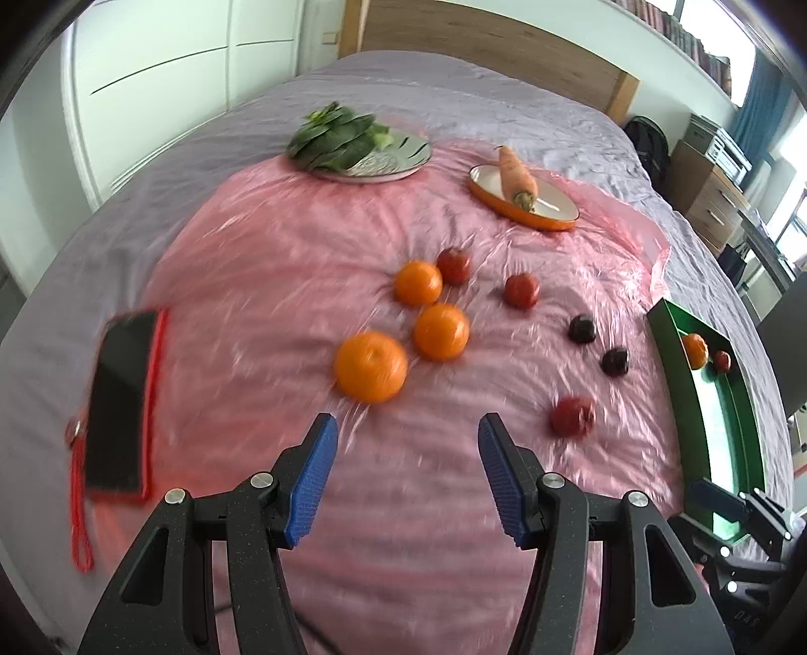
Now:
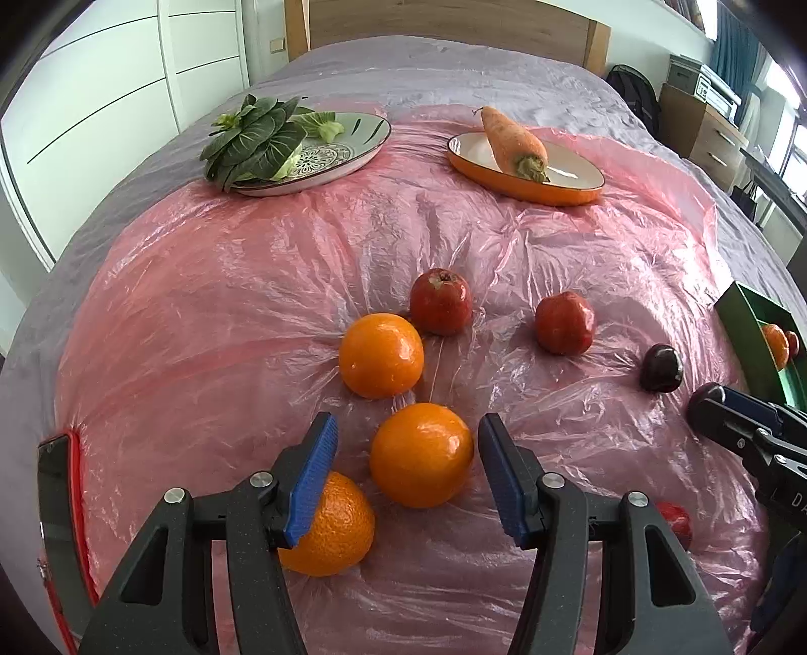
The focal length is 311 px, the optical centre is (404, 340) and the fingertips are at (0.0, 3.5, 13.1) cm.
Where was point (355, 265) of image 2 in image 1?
[405, 237]
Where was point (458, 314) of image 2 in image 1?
[463, 272]
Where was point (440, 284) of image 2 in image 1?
[456, 254]
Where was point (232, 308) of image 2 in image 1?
[327, 243]
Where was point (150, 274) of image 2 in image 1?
[257, 212]
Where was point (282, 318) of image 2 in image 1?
[361, 256]
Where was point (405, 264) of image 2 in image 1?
[434, 243]
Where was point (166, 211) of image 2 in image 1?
[260, 173]
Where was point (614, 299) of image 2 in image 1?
[557, 285]
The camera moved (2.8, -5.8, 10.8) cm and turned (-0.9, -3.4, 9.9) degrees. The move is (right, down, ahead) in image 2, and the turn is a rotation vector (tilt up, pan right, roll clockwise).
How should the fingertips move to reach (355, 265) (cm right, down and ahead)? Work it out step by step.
Match in image 1: (405, 237)
Lens distortion: small
Corrected for the turn = (405, 237) rotated by (0.9, 3.4, -9.9) degrees = (405, 231)
Shift in x = 405 - 355 = 50 px
Pixels from centre = 405 - 404 = 1 px
Depth = (focal length * move right - pixels from centre * move ahead) / shift = (311 * 2.8 - 1 * 10.8) / 50 = (870.8 - 10.8) / 50 = 860 / 50 = 17.2 cm
Right of the camera ~ -2.8 cm
Down from the camera ~ -4.3 cm
Offset = (right, down, depth) - fingertips = (-2.8, -4.3, 17.2) - (0.0, 3.5, 13.1) = (-2.8, -7.8, 4.1) cm
Is that point where the fingertips would close? no
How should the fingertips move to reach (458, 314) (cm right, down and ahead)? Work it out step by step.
Match in image 1: (463, 272)
Lens distortion: small
Corrected for the turn = (463, 272) rotated by (0.9, 3.4, -9.9) degrees = (469, 255)
Shift in y = 255 - 314 = -59 px
Pixels from centre = 255 - 340 = -85 px
Depth = (focal length * move down - pixels from centre * move ahead) / shift = (311 * (-5.8) - (-85) * 10.8) / (-59) = (-1803.8 - (-918)) / (-59) = -885.8 / (-59) = 15.0 cm
Right of the camera = (x - centre x) * depth / focal length = (458 - 404) * 15.0 / 311 = 2.6 cm
Down from the camera = (y - centre y) * depth / focal length = (314 - 340) * 15.0 / 311 = -1.3 cm
Offset = (right, down, depth) - fingertips = (2.6, -1.3, 15.0) - (0.0, 3.5, 13.1) = (2.6, -4.8, 1.9) cm
Is that point where the fingertips would close? no
